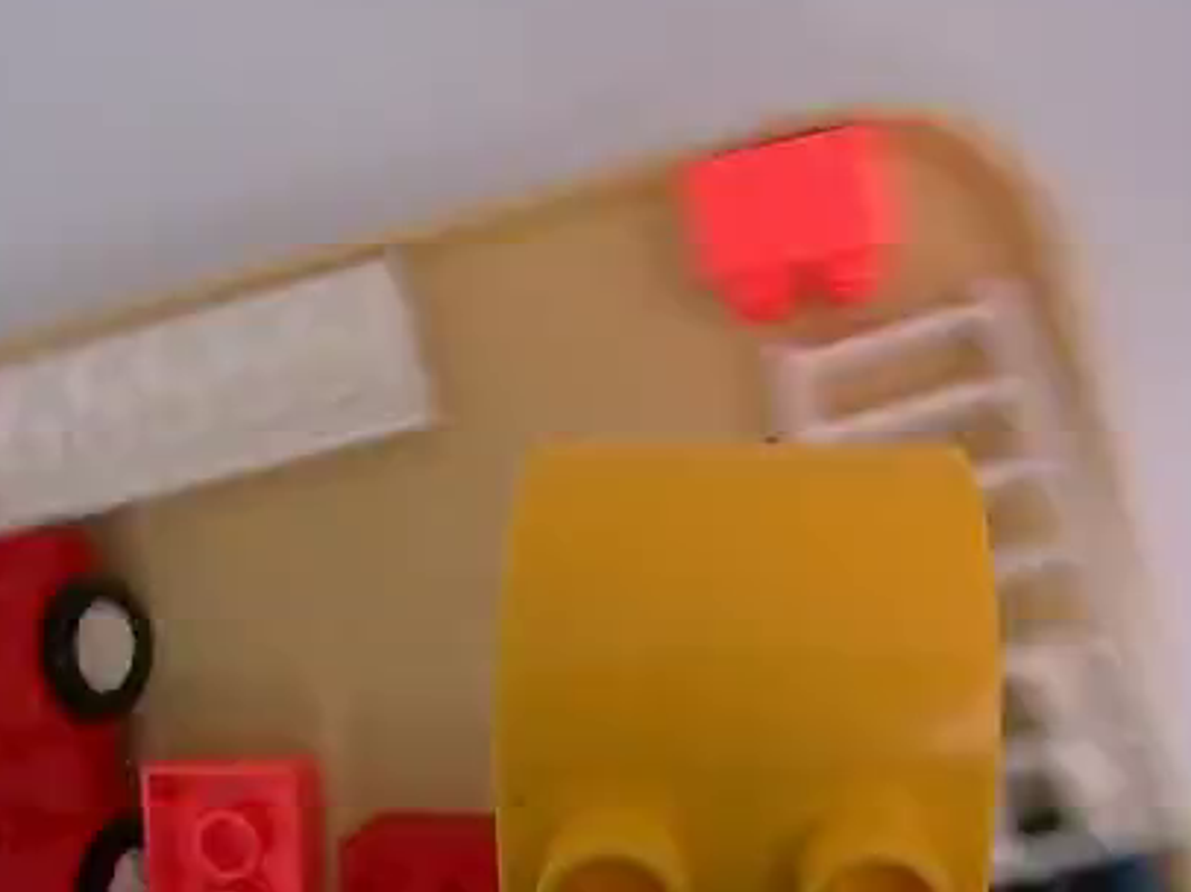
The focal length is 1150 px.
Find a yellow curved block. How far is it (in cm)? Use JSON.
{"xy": [749, 737], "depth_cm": 7.7}
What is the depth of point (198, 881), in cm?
21.9
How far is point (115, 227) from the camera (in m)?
0.234
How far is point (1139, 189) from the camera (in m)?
0.210
